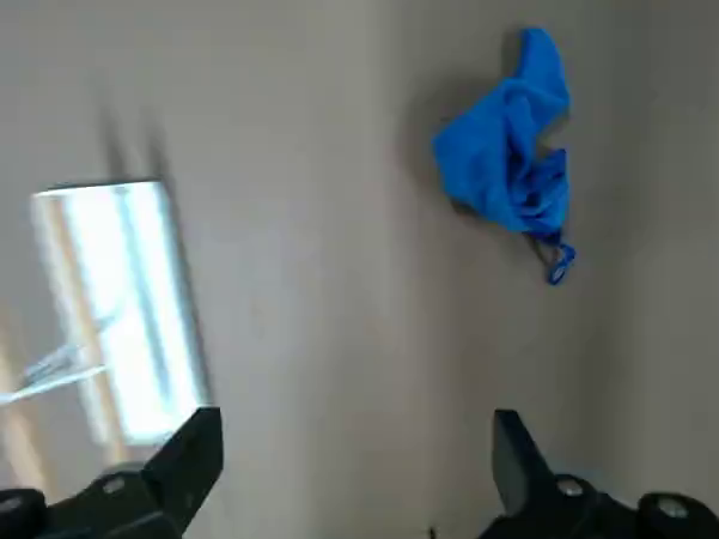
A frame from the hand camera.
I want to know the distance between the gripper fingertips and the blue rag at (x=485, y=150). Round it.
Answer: 24 cm
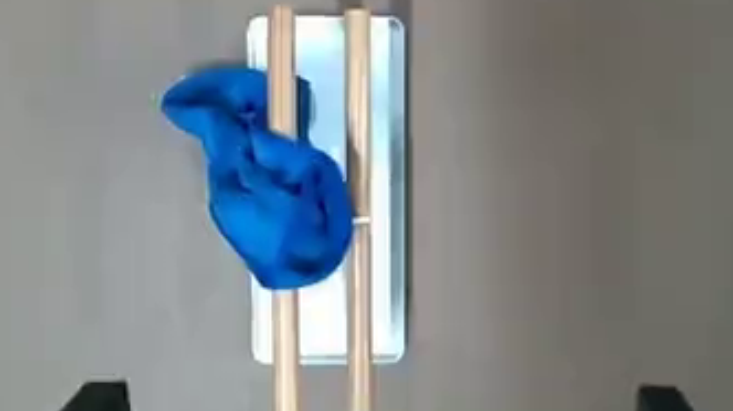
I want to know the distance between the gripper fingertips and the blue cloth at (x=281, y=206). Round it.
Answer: 30 cm
